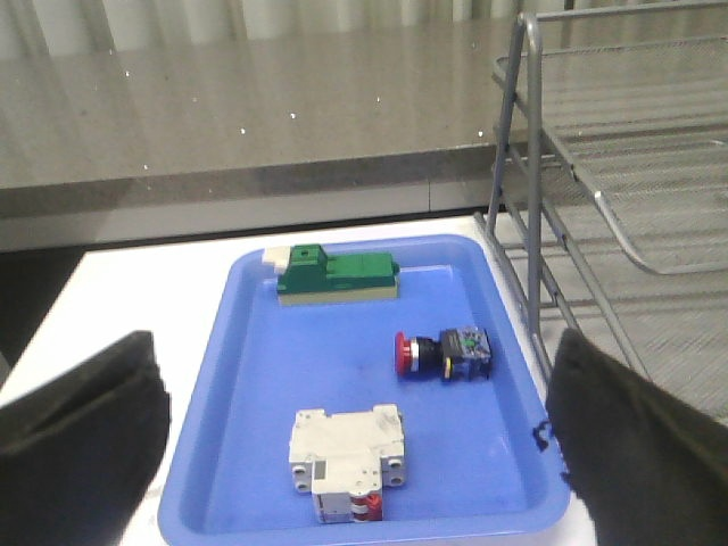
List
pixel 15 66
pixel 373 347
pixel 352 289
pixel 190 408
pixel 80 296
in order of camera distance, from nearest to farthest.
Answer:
1. pixel 190 408
2. pixel 373 347
3. pixel 352 289
4. pixel 80 296
5. pixel 15 66

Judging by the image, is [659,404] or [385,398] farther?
[385,398]

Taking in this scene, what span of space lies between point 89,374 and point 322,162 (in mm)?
549

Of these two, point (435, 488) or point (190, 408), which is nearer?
point (435, 488)

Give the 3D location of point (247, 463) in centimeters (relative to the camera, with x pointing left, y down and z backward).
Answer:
(8.5, 15.4, -40.8)

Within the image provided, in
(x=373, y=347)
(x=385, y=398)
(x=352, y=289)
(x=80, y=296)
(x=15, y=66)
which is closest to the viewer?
(x=385, y=398)

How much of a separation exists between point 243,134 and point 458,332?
1.269ft

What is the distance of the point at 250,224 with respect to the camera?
0.67 m

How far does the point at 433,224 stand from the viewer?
65.5 centimetres

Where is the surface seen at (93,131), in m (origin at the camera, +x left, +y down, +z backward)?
(0.354, -0.155, -0.740)

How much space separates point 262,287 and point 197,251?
4.69 inches

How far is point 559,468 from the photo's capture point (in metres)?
0.36

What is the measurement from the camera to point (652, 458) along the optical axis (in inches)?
3.11

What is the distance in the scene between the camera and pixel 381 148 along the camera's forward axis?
24.76 inches

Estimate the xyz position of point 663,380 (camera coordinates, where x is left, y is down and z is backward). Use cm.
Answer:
(-22.4, 9.8, -42.5)

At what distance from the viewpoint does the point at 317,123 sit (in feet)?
2.33

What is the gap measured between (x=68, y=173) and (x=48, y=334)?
190mm

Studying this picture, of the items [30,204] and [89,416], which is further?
[30,204]

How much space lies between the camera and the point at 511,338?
1.493 feet

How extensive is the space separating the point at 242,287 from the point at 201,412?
15.8cm

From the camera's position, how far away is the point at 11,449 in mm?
66

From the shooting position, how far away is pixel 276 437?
1.394 feet

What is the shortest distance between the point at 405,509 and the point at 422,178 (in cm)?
37.1
